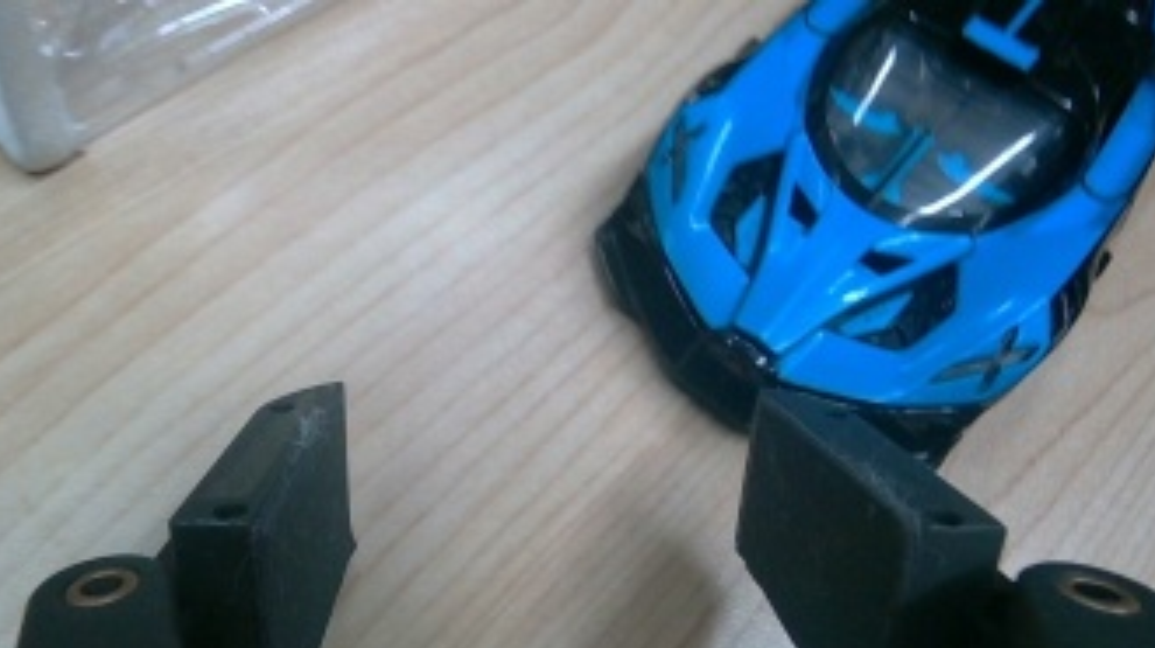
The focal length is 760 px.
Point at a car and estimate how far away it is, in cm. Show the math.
Pixel: (852, 236)
Opposite edges: (740, 58), (1088, 287)
Size in pixels = √((1088 − 740)² + (287 − 58)²) = 417 px
Actual size ≈ 6.5 cm
Depth = focal length × actual size / size in pixels = 760 × 6.5 / 417 = 11.8 cm
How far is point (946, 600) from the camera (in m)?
0.07
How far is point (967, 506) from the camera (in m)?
0.07
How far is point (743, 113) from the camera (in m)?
0.12
